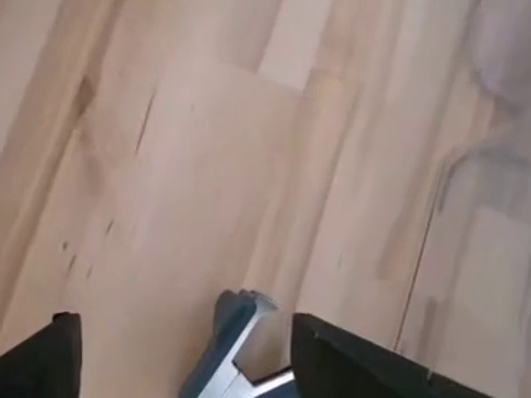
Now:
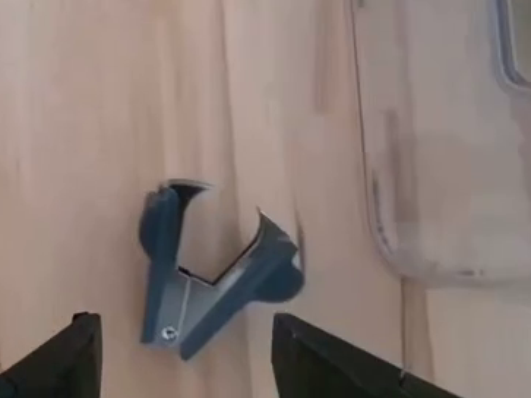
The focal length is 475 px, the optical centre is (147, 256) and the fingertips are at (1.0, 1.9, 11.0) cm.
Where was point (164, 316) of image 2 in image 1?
[206, 392]
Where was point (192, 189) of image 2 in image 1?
[263, 301]
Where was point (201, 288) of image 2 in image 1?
[241, 383]
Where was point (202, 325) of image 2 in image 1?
out of view
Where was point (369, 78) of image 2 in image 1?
[426, 267]
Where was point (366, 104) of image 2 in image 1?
[417, 285]
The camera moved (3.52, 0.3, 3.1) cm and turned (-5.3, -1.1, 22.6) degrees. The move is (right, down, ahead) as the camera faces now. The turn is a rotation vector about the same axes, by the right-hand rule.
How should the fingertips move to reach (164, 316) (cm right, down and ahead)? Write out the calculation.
In image 1: (206, 392)
Lens distortion: small
Corrected for the turn = (206, 392) rotated by (5.3, 1.1, -22.6) degrees = (252, 313)
Shift in x = 252 - 164 = 88 px
Pixels from centre = 252 - 147 = 105 px
Depth = (focal length * move right - pixels from centre * move ahead) / shift = (475 * 3.52 - 105 * 3.1) / 88 = (1672 - 325.5) / 88 = 1346.5 / 88 = 15.3 cm
Right of the camera = (x - centre x) * depth / focal length = (164 - 147) * 15.3 / 475 = 0.5 cm
Down from the camera = (y - centre y) * depth / focal length = (316 - 256) * 15.3 / 475 = 1.9 cm
Offset = (right, down, depth) - fingertips = (0.5, 1.9, 15.3) - (1.0, 1.9, 11.0) = (-0.5, 0.0, 4.3) cm
Between the fingers? no
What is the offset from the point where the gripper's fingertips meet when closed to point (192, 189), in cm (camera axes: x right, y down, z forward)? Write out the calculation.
In image 1: (263, 301)
Lens distortion: small
Corrected for the turn = (263, 301) rotated by (5.3, 1.1, -22.6) degrees = (272, 208)
Shift in x = 272 - 192 = 80 px
Pixels from centre = 272 - 147 = 125 px
Depth = (focal length * move right - pixels from centre * move ahead) / shift = (475 * 3.52 - 125 * 3.1) / 80 = (1672 - 387.5) / 80 = 1284.5 / 80 = 16.1 cm
Right of the camera = (x - centre x) * depth / focal length = (192 - 147) * 16.1 / 475 = 1.5 cm
Down from the camera = (y - centre y) * depth / focal length = (189 - 256) * 16.1 / 475 = -2.3 cm
Offset = (right, down, depth) - fingertips = (1.5, -2.3, 16.1) - (1.0, 1.9, 11.0) = (0.5, -4.2, 5.1) cm
Between the fingers? no
